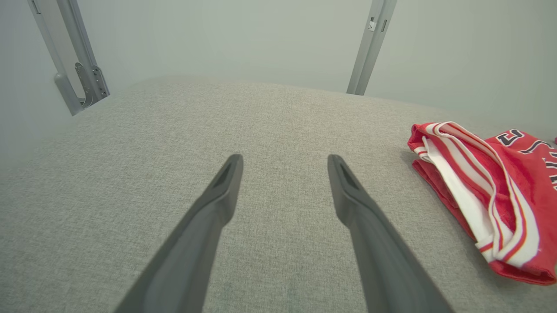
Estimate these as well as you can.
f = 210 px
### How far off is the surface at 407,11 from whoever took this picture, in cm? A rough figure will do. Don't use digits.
Fifty-nine centimetres.

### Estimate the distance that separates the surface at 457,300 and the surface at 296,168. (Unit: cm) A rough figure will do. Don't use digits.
Seventeen centimetres.

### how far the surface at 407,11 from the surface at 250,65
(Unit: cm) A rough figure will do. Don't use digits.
Forty-nine centimetres.

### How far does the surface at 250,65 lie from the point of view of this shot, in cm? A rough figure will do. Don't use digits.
Seventy-two centimetres.

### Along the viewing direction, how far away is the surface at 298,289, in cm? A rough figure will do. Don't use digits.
Sixteen centimetres.

